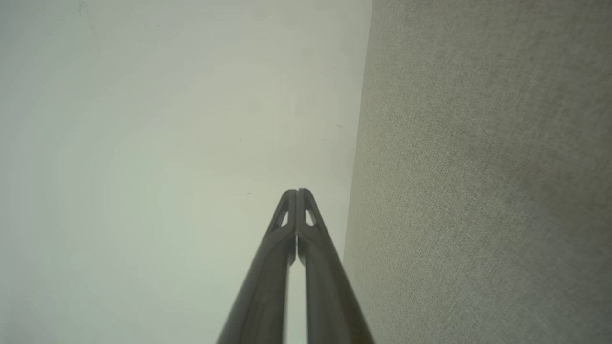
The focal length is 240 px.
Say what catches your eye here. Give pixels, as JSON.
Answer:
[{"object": "wall", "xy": [168, 143]}]

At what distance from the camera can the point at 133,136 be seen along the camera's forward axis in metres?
0.374

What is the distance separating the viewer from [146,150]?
0.386 meters
